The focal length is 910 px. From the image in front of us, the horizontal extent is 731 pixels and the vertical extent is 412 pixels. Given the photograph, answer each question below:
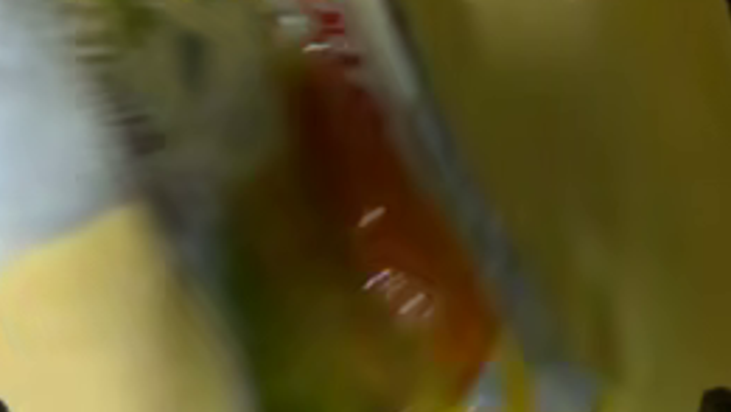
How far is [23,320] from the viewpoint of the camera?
12.9cm

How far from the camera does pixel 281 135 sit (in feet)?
0.387

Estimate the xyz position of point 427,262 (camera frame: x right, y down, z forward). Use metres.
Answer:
(0.008, 0.007, 0.124)

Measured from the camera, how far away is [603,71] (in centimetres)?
12.3

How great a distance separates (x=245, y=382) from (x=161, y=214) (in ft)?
0.083

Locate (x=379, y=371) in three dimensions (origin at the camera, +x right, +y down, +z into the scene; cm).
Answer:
(0.2, 2.2, 12.5)

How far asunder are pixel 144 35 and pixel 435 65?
0.133ft

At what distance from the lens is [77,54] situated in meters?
0.110

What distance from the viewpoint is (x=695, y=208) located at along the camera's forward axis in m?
0.124

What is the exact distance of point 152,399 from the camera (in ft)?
0.433

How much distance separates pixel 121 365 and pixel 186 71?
45mm

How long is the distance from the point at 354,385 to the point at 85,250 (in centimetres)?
4.2

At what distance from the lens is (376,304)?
0.123 metres

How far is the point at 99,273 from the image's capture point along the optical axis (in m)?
0.129

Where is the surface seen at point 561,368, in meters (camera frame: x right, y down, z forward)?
(0.027, 0.023, 0.130)

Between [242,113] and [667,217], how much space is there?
2.33 inches

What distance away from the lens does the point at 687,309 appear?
0.126m
